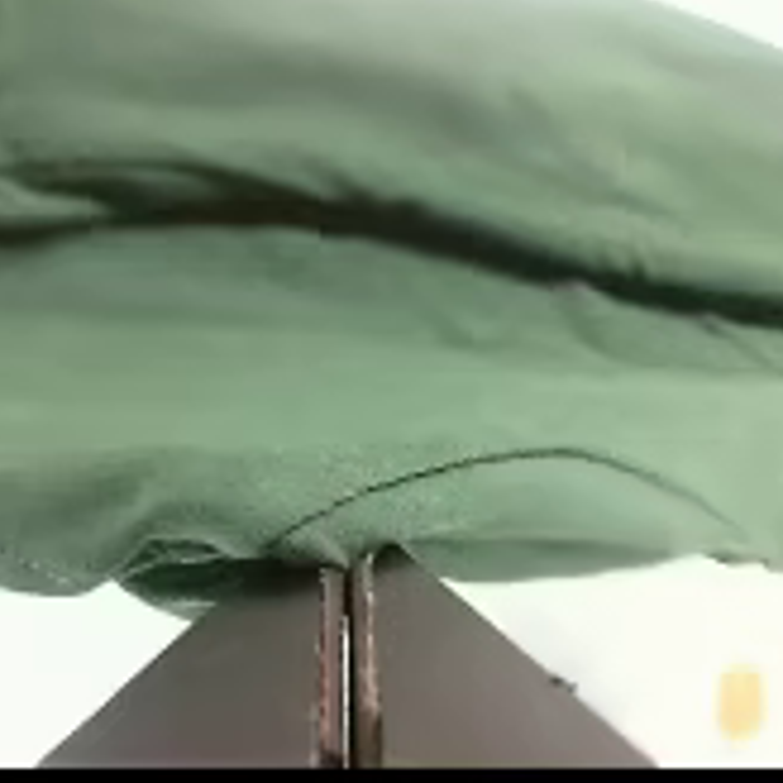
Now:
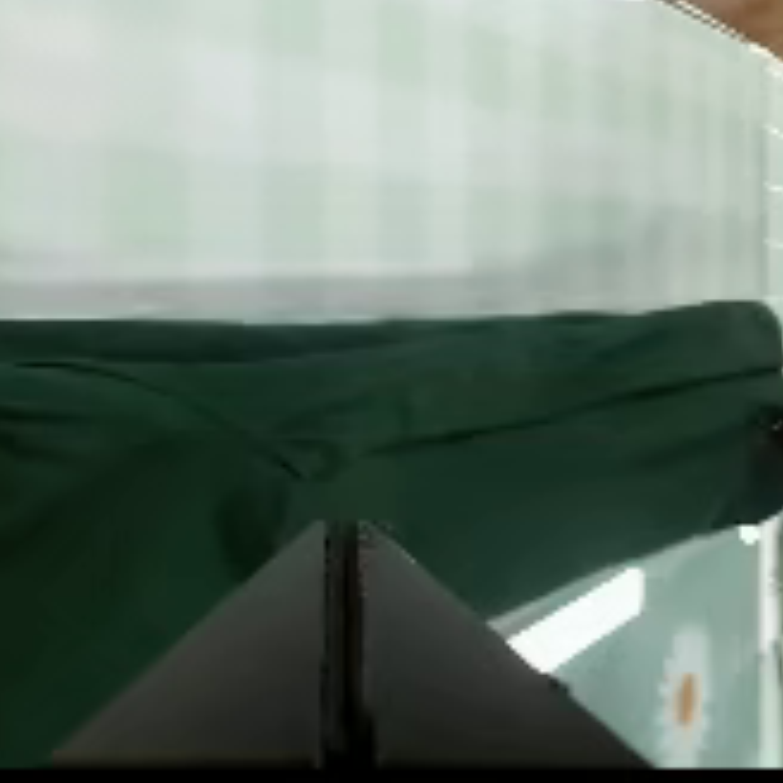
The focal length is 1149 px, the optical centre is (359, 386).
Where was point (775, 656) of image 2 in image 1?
out of view
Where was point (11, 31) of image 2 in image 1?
out of view
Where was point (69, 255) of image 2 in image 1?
out of view
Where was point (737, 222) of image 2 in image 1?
out of view
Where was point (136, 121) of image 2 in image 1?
out of view
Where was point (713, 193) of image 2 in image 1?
out of view
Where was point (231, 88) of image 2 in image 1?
out of view
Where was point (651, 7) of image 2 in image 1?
out of view
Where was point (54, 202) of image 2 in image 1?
out of view
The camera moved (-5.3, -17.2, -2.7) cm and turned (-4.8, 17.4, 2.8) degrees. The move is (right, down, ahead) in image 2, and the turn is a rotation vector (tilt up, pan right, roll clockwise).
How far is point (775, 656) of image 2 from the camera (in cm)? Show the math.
Match in image 1: out of view, so can't triangulate
Estimated depth ≈ 98.3 cm
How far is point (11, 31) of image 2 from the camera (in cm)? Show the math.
Match in image 1: out of view, so can't triangulate
Estimated depth ≈ 34.1 cm
